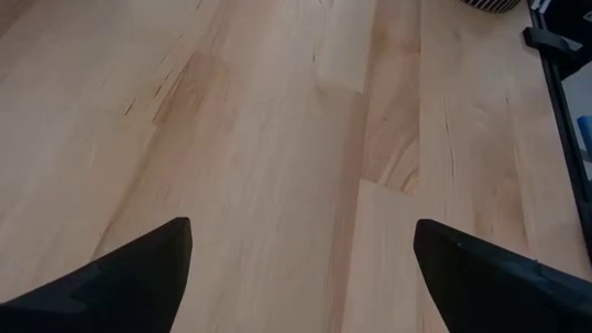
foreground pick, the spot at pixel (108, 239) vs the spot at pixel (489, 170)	The spot at pixel (108, 239)
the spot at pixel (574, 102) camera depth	15.9 inches
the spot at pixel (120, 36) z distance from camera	9.8 inches
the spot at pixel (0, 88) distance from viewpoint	8.0 inches
